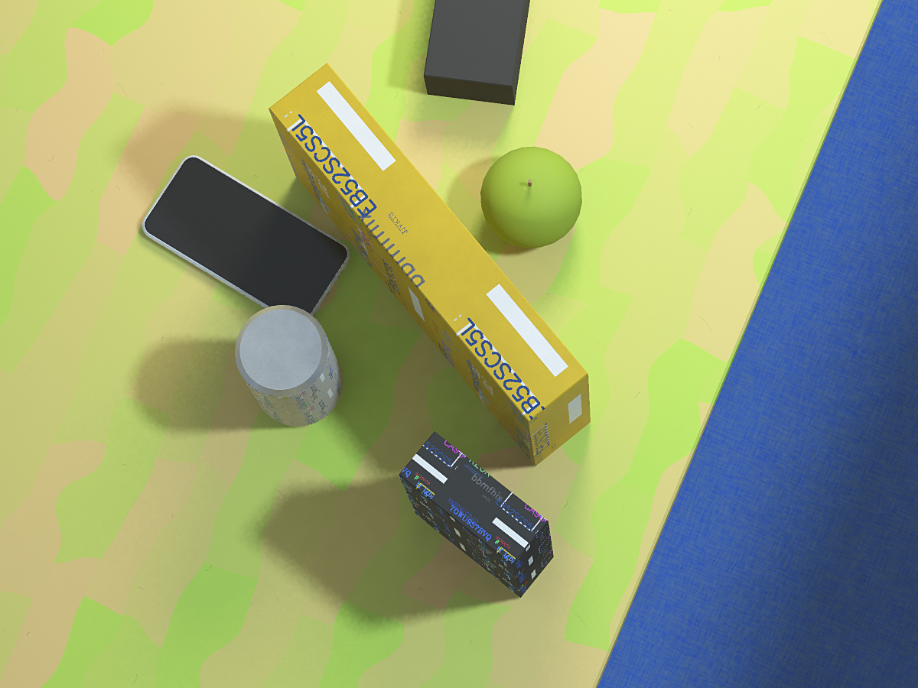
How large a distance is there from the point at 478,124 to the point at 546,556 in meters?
0.341

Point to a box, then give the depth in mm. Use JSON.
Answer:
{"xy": [433, 264], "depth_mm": 1977}

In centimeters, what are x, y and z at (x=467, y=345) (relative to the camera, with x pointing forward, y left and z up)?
(196.4, -0.5, -0.1)

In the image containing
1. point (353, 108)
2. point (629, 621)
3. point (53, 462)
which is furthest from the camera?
point (629, 621)

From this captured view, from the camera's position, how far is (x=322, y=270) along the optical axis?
84.87 inches

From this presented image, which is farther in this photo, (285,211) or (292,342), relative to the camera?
(285,211)

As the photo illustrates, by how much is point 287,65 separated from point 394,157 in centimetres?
23.8

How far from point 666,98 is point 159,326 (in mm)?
418

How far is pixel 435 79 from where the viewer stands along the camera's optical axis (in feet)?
7.046

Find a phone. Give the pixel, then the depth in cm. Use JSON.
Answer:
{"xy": [245, 238], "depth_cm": 216.4}

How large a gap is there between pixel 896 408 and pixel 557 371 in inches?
41.37

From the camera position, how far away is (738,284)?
214.5 centimetres

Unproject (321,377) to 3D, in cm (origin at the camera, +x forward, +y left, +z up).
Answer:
(203.4, 9.7, -2.3)

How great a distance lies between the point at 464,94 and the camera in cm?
217.3

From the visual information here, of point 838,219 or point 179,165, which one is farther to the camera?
point 838,219

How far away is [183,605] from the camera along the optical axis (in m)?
2.116

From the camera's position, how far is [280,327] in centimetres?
203.1

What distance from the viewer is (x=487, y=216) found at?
212.0 cm

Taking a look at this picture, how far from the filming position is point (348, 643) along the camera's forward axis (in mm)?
2104
